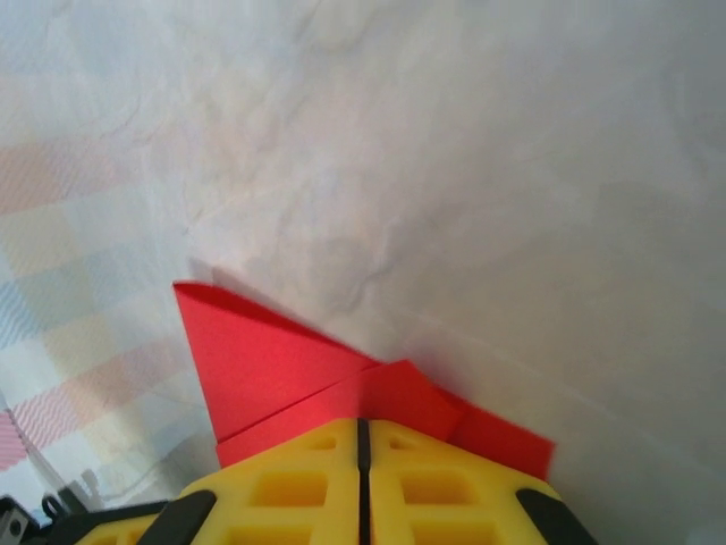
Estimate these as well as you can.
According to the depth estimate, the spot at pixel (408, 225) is 6.8cm from the camera.
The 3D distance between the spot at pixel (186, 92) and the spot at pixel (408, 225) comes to 5.7cm.
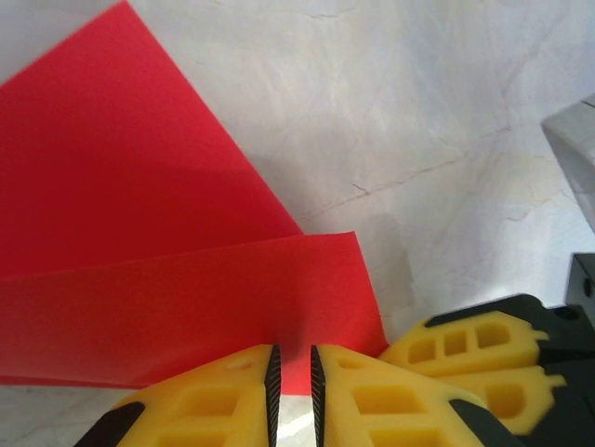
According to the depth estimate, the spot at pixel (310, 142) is 10.4cm from the camera.
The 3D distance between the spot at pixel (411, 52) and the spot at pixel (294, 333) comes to 9.9cm.
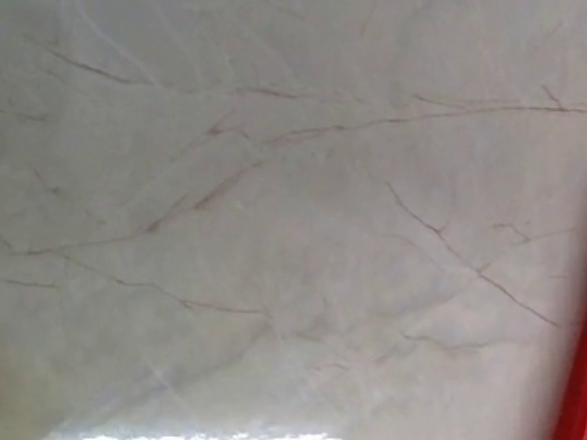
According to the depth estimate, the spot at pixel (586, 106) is 14.6cm from the camera.
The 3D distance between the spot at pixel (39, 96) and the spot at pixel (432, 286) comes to 7.9cm.
